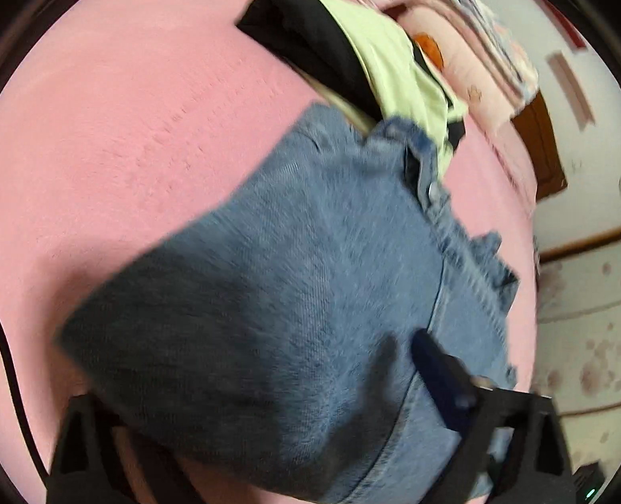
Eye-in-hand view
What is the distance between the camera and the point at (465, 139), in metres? ~0.501 m.
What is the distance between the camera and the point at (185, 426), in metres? ~0.069 m.
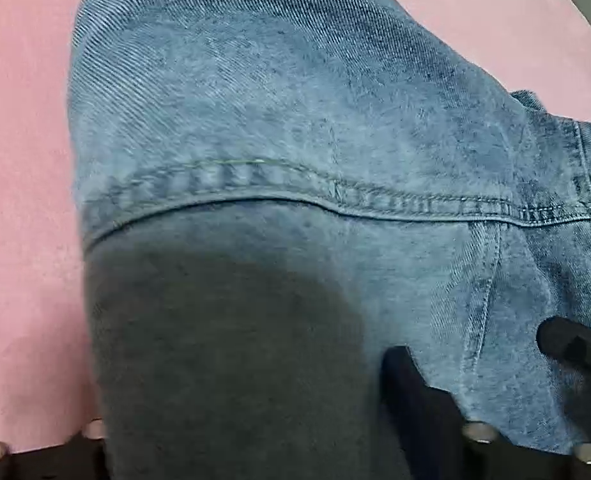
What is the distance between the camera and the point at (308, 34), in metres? ~0.112 m.
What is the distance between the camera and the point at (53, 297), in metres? ~0.117 m.
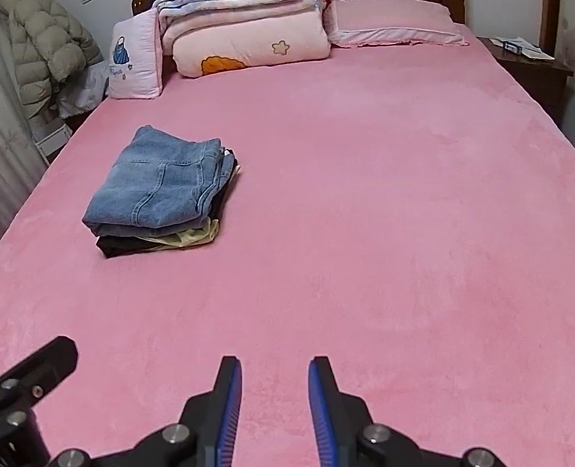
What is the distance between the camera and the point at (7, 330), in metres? ~0.605 m.
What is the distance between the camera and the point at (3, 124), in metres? ~1.532 m.
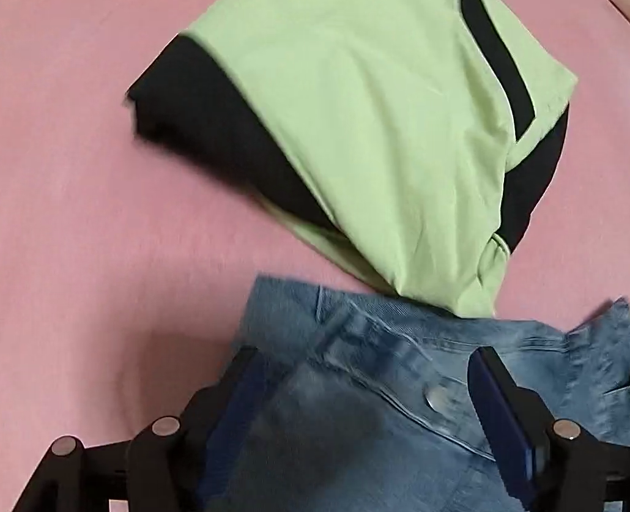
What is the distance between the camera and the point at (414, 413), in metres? ~0.224 m.
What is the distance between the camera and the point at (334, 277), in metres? ~0.244 m.
